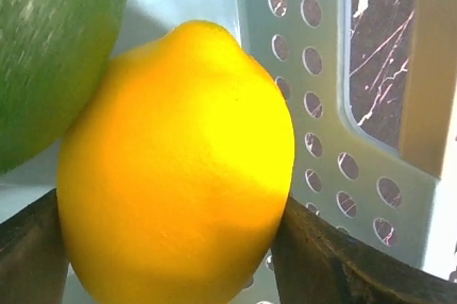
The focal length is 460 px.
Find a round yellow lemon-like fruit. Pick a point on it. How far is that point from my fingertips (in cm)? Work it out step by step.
Where the fingertips would meet: at (170, 202), depth ≈ 14.9 cm
Round yellow lemon-like fruit: at (178, 144), depth ≈ 10.3 cm
Ahead = object depth - fingertip depth = 10.3 - 14.9 = -4.6 cm
Right of the fingertips ≈ 0.2 cm
Down from the fingertips ≈ -1.9 cm
Straight-line distance = √(ahead² + right² + down²) = √((-4.6)² + 0.2² + (-1.9)²) = 5.0 cm
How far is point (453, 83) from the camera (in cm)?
9.7
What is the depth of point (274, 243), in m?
0.138
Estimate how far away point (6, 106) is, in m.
0.088
